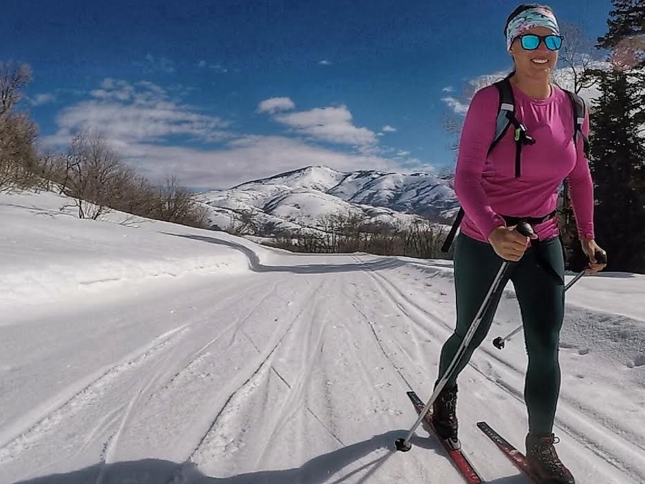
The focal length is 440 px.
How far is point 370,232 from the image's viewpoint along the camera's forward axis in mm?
63138

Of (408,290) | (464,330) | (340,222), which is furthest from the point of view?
(340,222)

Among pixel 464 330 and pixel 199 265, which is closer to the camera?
pixel 464 330

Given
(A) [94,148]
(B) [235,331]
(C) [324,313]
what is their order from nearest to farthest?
(B) [235,331], (C) [324,313], (A) [94,148]

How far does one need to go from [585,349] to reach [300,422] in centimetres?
280

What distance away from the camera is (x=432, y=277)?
10.8m

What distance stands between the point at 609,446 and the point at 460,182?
169 centimetres

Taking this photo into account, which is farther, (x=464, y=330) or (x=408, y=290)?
(x=408, y=290)

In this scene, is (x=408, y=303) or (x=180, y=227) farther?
(x=180, y=227)

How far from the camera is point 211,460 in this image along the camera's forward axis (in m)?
2.31

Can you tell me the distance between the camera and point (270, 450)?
2396mm

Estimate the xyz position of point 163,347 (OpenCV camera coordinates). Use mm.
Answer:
(-1487, 1022, 4544)

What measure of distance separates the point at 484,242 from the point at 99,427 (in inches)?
94.9

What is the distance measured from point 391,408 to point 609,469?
4.40 feet

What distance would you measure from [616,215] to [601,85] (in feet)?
17.4

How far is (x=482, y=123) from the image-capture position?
6.31ft

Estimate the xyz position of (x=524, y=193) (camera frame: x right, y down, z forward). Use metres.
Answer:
(1.01, -0.24, 2.02)

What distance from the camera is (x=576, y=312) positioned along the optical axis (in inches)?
178

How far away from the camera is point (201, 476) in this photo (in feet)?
7.08

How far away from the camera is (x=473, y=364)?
3801 millimetres

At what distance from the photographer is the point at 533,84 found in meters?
2.00

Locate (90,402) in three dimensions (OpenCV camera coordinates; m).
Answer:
(-1.47, 1.05, 3.13)

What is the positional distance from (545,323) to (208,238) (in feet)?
77.7
